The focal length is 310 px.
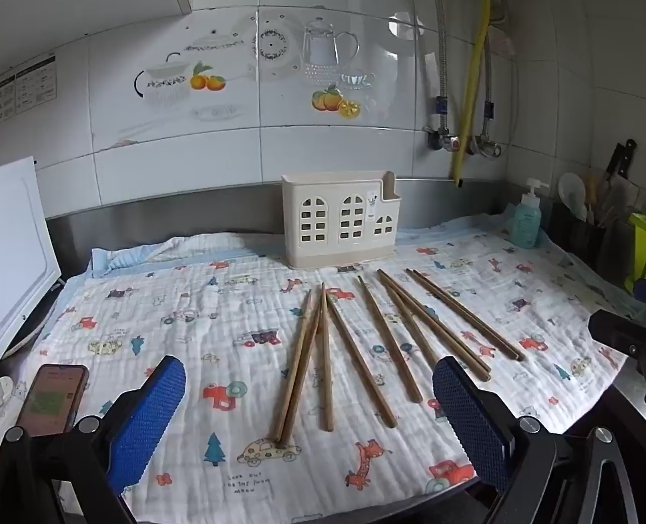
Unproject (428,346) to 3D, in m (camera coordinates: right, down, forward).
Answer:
(0.119, 0.094, 0.323)

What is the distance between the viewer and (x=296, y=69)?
0.497 m

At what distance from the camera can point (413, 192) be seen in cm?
65.0

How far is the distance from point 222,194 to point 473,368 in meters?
0.489

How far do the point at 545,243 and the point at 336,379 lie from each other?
61.1 centimetres

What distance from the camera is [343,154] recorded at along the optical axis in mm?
598

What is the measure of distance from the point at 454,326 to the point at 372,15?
600 millimetres

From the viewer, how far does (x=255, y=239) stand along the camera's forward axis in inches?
22.24

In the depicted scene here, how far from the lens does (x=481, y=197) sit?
0.720 meters

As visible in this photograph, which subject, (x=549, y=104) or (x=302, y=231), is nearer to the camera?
(x=302, y=231)

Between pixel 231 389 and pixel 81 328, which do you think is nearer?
pixel 231 389

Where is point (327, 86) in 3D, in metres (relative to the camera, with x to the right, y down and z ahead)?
(0.011, -0.339, 0.527)

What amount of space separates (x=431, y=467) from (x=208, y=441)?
0.607 ft

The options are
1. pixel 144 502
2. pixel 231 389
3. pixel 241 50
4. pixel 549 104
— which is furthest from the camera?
pixel 549 104

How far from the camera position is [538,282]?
1.506 feet

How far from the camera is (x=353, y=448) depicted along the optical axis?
0.218m

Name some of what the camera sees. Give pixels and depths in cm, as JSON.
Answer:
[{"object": "cloth", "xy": [215, 329], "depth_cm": 35.2}, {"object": "wooden chopsticks", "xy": [358, 349], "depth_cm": 32.7}, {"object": "cream holder", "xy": [338, 221], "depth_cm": 47.7}]

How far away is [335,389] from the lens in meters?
0.279
